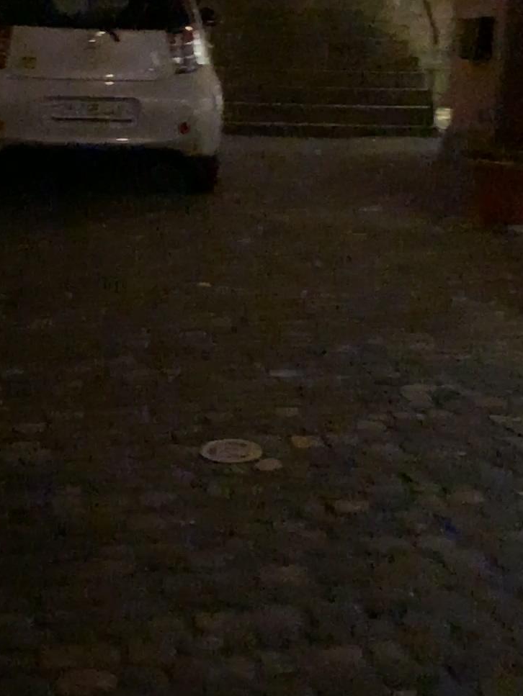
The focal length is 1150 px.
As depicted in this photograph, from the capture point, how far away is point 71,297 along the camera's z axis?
16.2 feet

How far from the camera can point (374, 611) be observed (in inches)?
100

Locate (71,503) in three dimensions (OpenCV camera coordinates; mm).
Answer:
(-511, 417, 3077)

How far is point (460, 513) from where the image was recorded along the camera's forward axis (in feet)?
9.89

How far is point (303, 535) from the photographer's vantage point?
2904 millimetres

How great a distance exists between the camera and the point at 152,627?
249 centimetres

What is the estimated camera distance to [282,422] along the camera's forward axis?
362 cm

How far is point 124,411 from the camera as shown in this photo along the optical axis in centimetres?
372

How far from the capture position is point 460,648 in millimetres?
2405

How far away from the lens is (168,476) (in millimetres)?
3246
